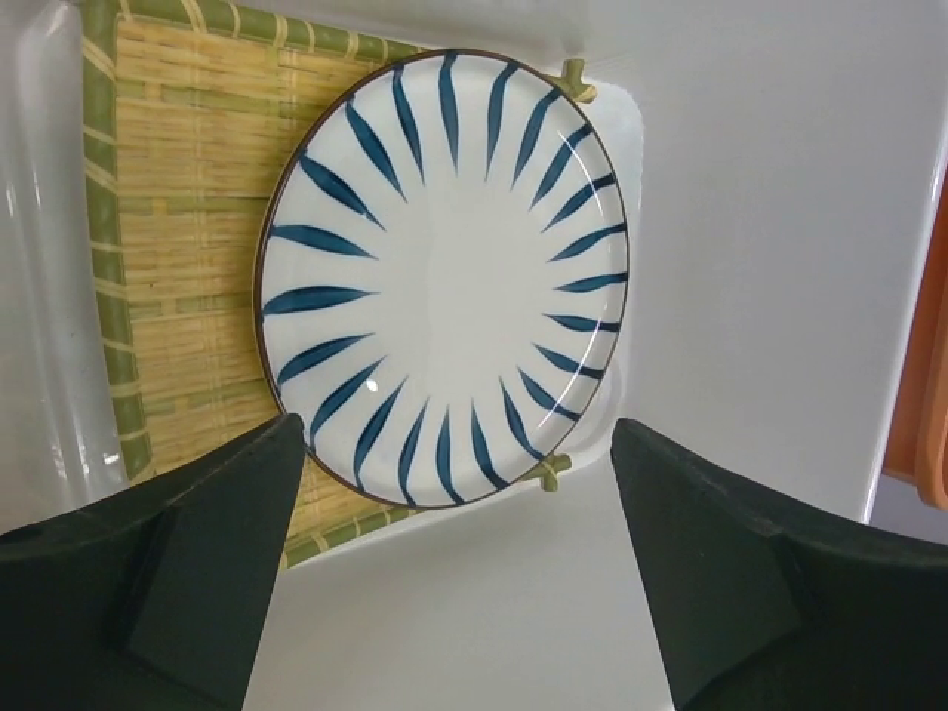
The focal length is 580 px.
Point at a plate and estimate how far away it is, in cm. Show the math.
Position in the image: (442, 274)
Endpoints: (396, 502), (486, 53)
Span in the image = √((486 - 396)² + (502 - 53)²) = 458 px
Physical span ≈ 19.6 cm
Distance = focal length · physical span / span in the image = 580 · 19.6 / 458 = 24.8 cm
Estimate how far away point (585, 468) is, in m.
0.372
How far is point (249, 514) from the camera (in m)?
0.113
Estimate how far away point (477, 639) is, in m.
0.242
